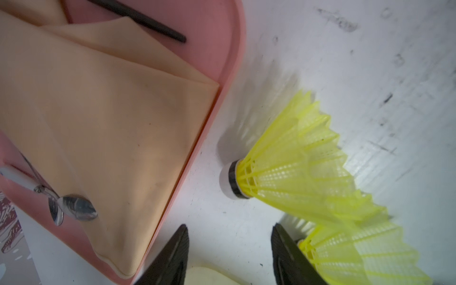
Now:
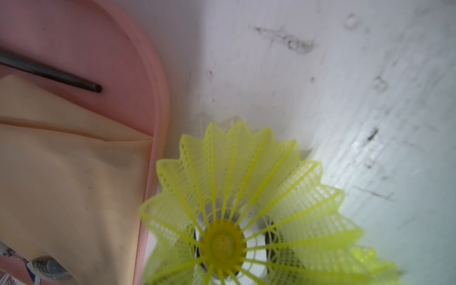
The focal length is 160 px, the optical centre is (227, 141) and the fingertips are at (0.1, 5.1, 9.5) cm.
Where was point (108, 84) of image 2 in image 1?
[191, 37]
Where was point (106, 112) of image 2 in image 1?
[186, 59]
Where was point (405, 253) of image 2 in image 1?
[397, 200]
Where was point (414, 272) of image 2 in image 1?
[402, 217]
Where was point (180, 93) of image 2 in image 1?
[248, 52]
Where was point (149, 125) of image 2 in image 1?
[220, 73]
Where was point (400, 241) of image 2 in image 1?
[395, 190]
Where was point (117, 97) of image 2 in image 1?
[196, 49]
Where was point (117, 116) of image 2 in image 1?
[193, 63]
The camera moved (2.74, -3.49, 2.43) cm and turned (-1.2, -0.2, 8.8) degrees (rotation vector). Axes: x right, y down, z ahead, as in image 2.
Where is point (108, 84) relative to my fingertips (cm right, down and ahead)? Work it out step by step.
Match in image 1: (191, 37)
Lens distortion: small
With the camera's turn undone = (191, 37) rotated by (1.2, 0.2, -8.8) degrees = (175, 39)
Parallax in x = 175 - 108 = 67 px
Pixels from centre = 175 - 227 = -52 px
Depth = (focal length × move right - pixels from centre × move ahead) / parallax = (160 × 2.74 - (-52) × 2.43) / 67 = (438.4 - (-126.36)) / 67 = 564.76 / 67 = 8.4 cm
Right of the camera ≈ -6.3 cm
Down from the camera ≈ -2.8 cm
From the fingertips = (right, down, depth) - fingertips = (-6.3, -2.8, 8.4) - (0.1, 5.1, 9.5) = (-6.4, -7.9, -1.1) cm
Between the fingers? no
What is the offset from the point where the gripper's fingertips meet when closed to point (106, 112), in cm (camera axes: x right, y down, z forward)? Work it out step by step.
Match in image 1: (186, 59)
Lens distortion: small
With the camera's turn undone = (186, 59) rotated by (1.2, 0.2, -8.8) degrees = (174, 62)
Parallax in x = 174 - 106 = 68 px
Pixels from centre = 174 - 227 = -53 px
Depth = (focal length × move right - pixels from centre × move ahead) / parallax = (160 × 2.74 - (-53) × 2.43) / 68 = (438.4 - (-128.79)) / 68 = 567.19 / 68 = 8.3 cm
Right of the camera = (x - centre x) × depth / focal length = (106 - 227) × 8.3 / 160 = -6.3 cm
Down from the camera = (y - centre y) × depth / focal length = (112 - 141) × 8.3 / 160 = -1.5 cm
From the fingertips = (right, down, depth) - fingertips = (-6.3, -1.5, 8.3) - (0.1, 5.1, 9.5) = (-6.4, -6.6, -1.2) cm
Between the fingers? no
